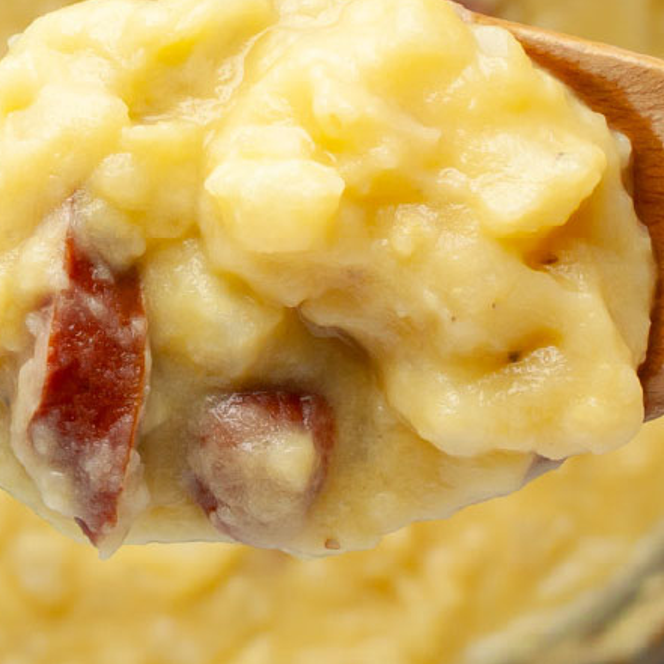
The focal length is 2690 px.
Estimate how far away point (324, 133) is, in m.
0.306
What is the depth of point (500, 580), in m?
0.428
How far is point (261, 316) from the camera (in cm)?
31.4
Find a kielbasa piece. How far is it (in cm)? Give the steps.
Location: (85, 390)
Opposite edges: (74, 231), (80, 530)
Span in pixels = √((80 - 74)² + (530 - 231)²) = 299 px
True span ≈ 3.5 cm
Depth = focal length · true span / span in pixels = 2690 · 3.5 / 299 = 31.5 cm
